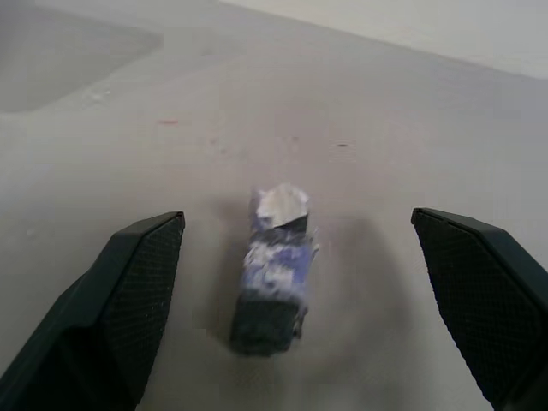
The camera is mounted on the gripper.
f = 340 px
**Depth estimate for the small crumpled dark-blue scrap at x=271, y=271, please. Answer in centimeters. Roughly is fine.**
8

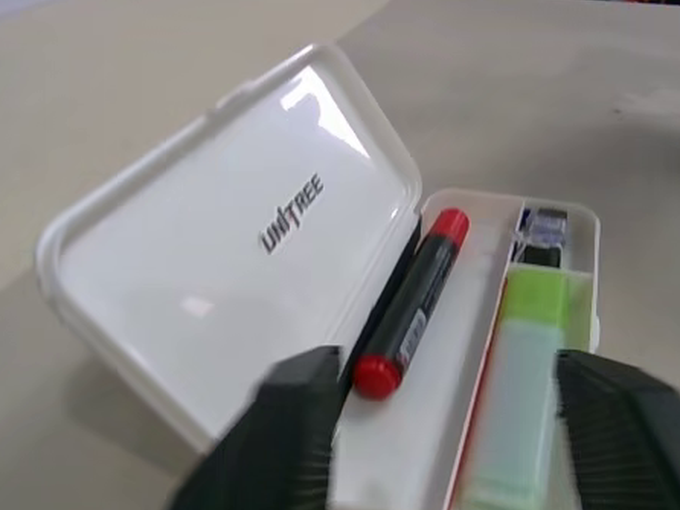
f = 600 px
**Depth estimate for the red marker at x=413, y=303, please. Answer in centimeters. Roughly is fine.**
23

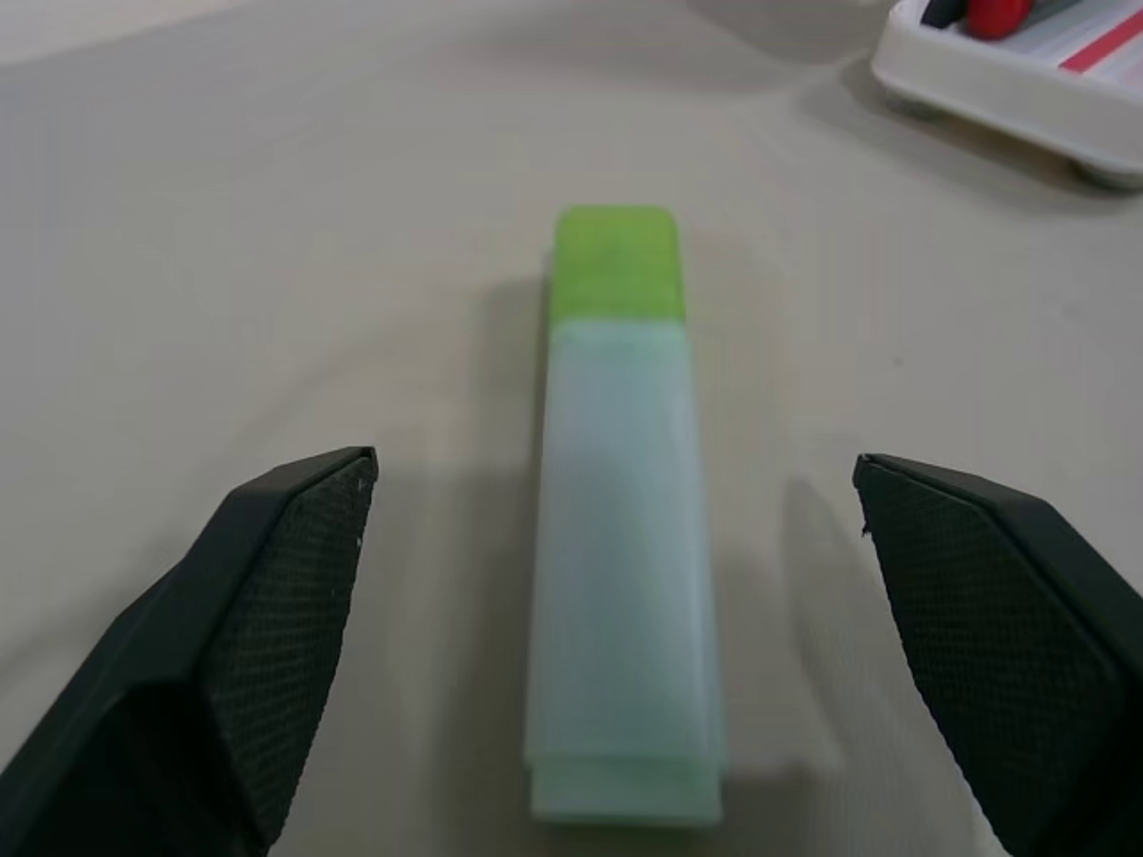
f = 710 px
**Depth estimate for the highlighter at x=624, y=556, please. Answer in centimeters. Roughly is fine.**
9

